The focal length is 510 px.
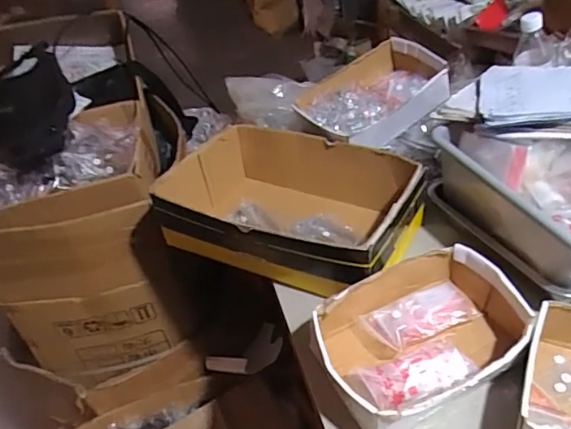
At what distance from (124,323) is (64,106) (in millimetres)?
424

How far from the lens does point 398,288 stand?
2.107 feet

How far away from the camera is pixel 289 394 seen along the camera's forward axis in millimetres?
1059

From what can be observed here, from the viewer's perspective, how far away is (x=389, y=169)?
762 mm

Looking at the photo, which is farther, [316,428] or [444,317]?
[316,428]

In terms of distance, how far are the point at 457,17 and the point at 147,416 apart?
1.297m

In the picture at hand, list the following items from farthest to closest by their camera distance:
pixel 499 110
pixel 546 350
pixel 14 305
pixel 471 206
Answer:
1. pixel 14 305
2. pixel 471 206
3. pixel 499 110
4. pixel 546 350

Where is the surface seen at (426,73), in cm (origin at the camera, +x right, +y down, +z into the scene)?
(25.0, -24.8, 87.4)

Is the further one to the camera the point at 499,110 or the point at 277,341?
the point at 277,341

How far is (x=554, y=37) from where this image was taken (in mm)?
945

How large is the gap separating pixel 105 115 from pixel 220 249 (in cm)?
44.4

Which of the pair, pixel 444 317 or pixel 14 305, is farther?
pixel 14 305

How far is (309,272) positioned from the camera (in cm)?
65.4

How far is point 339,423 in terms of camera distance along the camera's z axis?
21.32 inches

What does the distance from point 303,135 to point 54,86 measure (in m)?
0.520

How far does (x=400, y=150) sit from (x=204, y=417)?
68.4cm

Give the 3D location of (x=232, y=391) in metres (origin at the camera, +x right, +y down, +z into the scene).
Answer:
(-0.110, 0.380, 1.095)

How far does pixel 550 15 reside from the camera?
102.1 centimetres

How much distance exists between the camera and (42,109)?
1.039 meters

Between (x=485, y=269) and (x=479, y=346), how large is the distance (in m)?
0.096

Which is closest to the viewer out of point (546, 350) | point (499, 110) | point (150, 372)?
point (546, 350)

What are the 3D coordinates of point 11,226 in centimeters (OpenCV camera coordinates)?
(-42.3, 2.1, 85.2)

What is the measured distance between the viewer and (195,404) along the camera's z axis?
3.628ft
